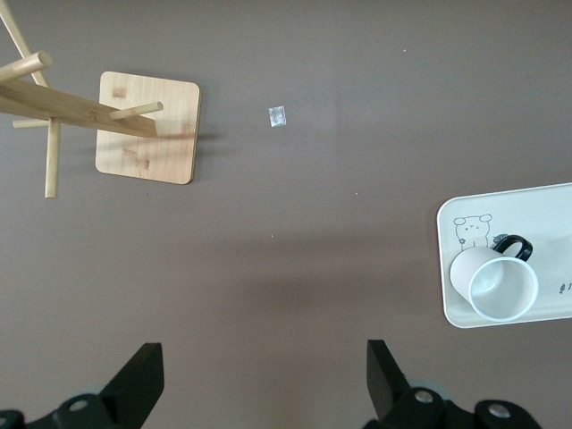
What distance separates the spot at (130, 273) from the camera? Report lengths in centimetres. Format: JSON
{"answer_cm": 59.1}
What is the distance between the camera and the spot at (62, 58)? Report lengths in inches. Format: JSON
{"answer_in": 21.5}
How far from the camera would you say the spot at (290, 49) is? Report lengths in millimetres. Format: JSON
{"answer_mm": 525}
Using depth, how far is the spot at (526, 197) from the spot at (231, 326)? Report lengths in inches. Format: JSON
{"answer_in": 20.6}
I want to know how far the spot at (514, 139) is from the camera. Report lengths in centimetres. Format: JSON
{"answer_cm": 52.6}
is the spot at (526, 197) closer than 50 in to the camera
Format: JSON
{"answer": true}
